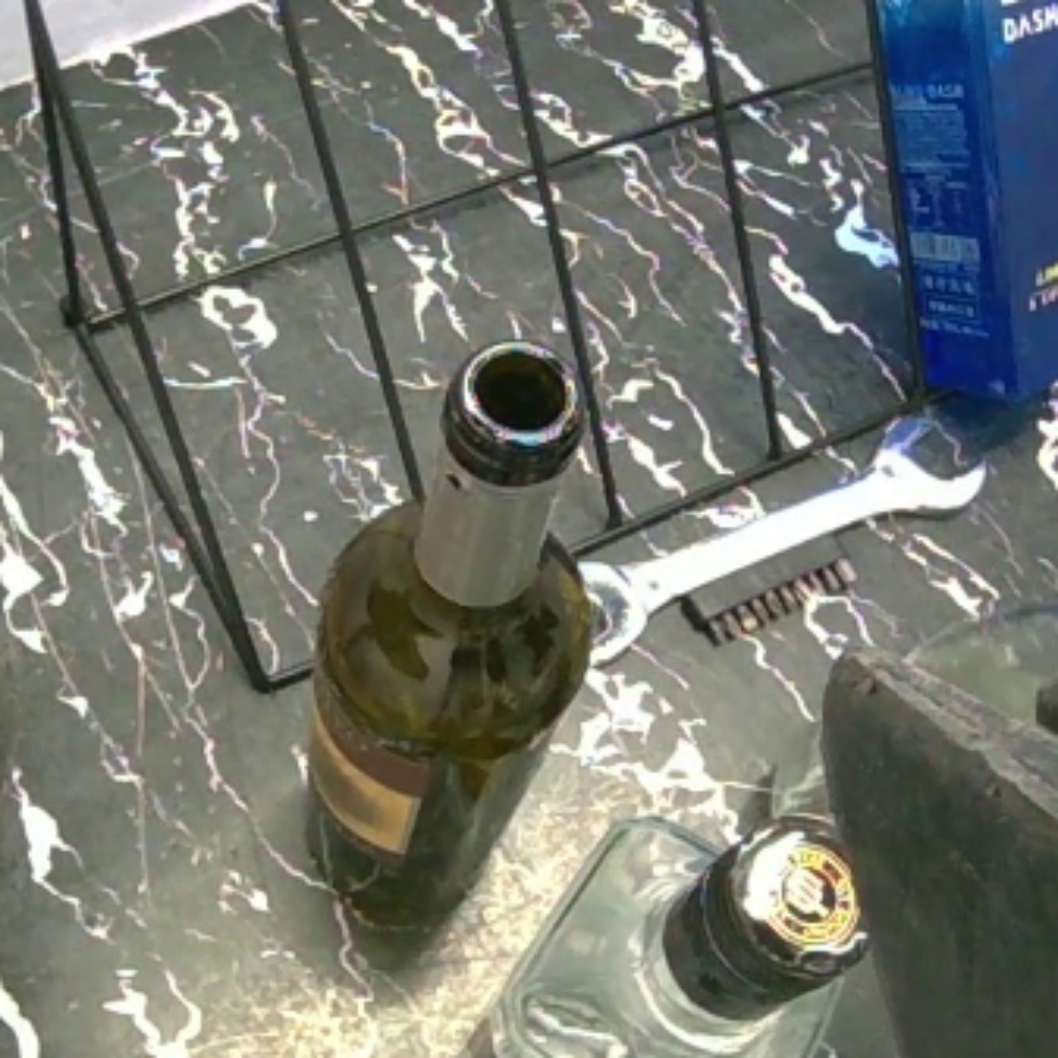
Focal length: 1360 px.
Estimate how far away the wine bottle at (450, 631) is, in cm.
35.1
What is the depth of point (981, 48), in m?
0.542
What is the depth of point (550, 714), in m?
0.356
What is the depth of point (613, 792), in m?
0.531
